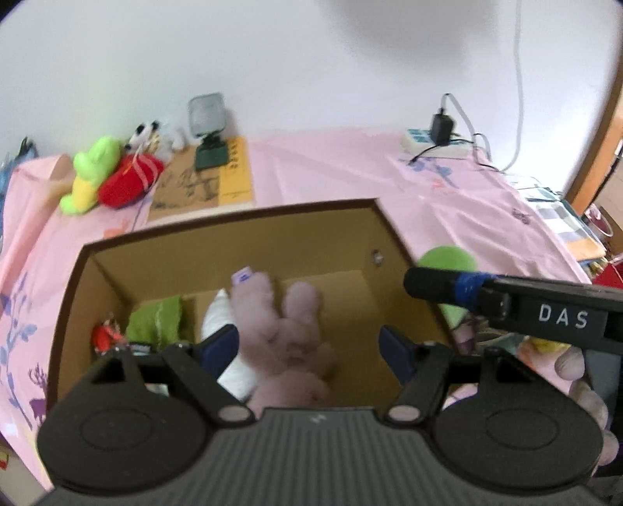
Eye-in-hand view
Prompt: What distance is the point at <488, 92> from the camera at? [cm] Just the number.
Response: 62.5

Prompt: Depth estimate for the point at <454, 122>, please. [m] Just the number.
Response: 0.531

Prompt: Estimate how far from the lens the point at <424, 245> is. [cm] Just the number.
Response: 40.5

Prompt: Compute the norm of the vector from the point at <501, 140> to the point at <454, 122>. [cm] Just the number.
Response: 39.4

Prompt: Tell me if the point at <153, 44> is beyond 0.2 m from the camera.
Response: yes

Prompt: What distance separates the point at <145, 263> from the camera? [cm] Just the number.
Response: 27.1

